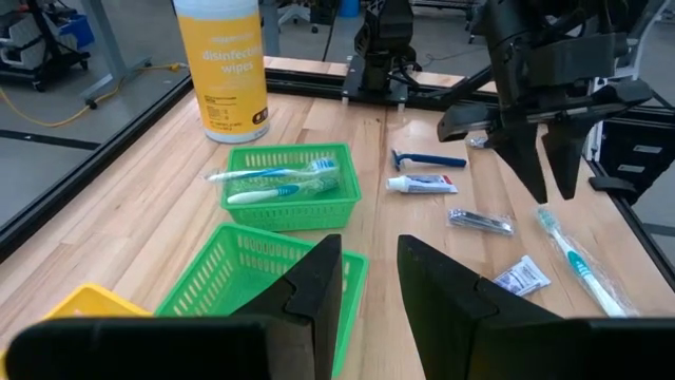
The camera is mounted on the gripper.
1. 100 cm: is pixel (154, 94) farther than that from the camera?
Yes
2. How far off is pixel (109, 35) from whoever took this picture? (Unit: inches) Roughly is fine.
Looks like 95 in.
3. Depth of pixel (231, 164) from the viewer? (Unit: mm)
I'd estimate 415 mm.
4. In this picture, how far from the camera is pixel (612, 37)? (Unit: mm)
Its depth is about 253 mm.
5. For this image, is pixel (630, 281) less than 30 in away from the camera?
Yes
